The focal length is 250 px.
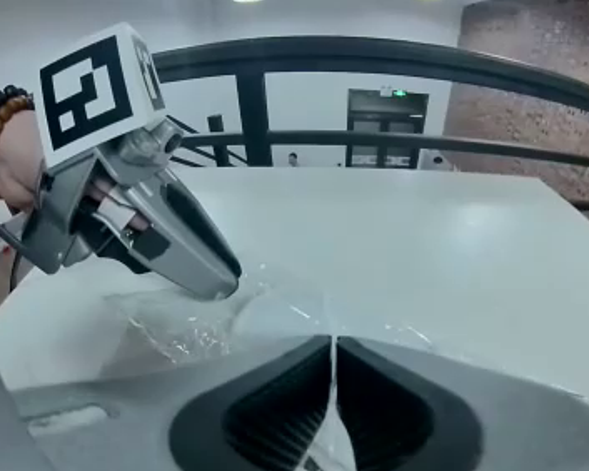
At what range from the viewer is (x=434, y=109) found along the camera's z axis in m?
4.802

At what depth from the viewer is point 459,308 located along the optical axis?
18.6 cm

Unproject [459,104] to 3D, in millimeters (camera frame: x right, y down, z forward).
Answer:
(3448, -2776, 4191)

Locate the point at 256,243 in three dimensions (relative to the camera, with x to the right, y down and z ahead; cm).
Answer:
(-4.2, 0.8, 27.7)

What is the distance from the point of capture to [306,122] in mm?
5255

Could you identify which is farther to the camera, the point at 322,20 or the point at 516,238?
the point at 322,20

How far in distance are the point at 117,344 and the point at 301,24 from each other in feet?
18.940

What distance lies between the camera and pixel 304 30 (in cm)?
413.4

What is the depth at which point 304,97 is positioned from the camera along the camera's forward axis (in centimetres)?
493.3

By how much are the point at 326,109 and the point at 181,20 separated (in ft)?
11.664

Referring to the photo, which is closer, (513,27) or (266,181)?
(266,181)

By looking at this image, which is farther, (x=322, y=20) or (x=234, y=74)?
(x=322, y=20)

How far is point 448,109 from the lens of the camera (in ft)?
15.434

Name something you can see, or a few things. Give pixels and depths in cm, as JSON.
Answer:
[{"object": "bag", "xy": [201, 313], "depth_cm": 20.0}]

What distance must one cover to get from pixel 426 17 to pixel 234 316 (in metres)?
6.119

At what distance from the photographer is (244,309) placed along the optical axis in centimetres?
20.3

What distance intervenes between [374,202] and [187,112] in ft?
17.663

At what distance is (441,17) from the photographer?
346.6cm
